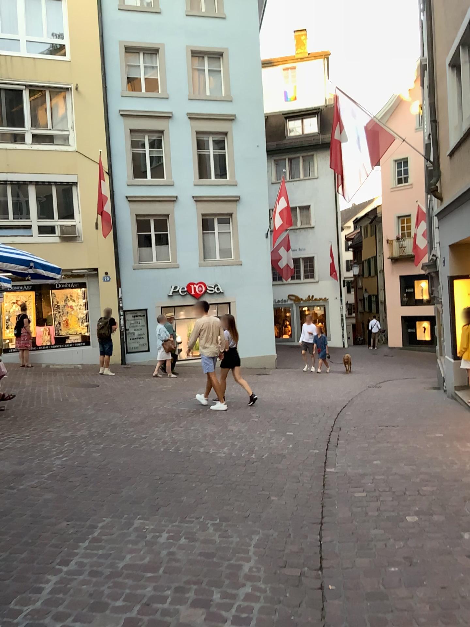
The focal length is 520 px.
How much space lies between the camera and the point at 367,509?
369cm

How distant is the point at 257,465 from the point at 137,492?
1239 mm

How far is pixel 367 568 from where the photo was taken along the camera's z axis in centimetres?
285

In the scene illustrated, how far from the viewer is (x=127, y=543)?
3133 millimetres

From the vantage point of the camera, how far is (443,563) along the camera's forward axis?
2.84 metres

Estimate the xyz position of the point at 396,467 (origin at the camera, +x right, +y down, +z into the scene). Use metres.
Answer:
(1.44, 1.43, 4.62)

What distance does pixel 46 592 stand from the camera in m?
2.59

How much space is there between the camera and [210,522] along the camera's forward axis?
11.5ft

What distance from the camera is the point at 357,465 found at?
4.75m

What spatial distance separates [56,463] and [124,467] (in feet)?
2.14

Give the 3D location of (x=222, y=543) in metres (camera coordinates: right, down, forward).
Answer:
(-0.07, 1.44, 3.16)

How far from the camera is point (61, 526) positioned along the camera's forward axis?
11.1 feet

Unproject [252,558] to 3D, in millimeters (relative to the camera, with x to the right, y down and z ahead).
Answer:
(104, 1443, 2982)

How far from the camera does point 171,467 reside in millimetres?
4668

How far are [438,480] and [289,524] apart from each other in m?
1.49
